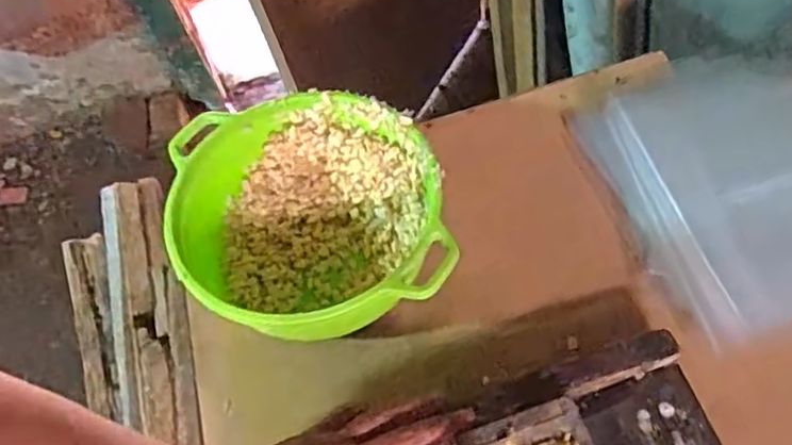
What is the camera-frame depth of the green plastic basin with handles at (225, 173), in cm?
56.0
